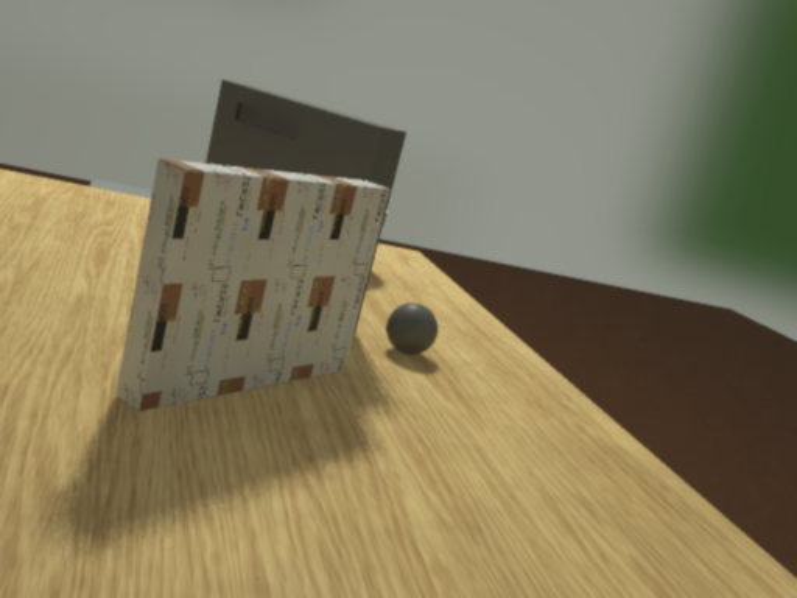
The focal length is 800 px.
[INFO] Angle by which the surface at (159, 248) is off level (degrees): 90
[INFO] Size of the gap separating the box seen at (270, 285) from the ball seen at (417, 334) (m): 0.07
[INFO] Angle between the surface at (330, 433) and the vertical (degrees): 90
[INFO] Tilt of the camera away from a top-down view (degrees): 76
